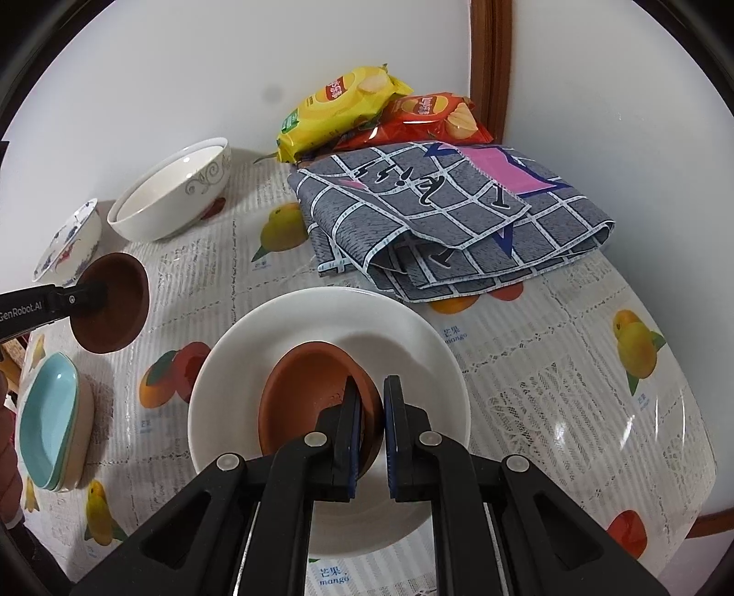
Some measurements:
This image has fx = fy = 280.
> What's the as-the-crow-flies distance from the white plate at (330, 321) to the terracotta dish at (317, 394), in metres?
0.038
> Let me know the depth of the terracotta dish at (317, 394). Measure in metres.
0.126
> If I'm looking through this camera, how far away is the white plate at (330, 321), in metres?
0.144
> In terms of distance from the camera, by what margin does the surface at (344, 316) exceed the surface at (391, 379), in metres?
0.031
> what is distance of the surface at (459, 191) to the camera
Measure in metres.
0.235
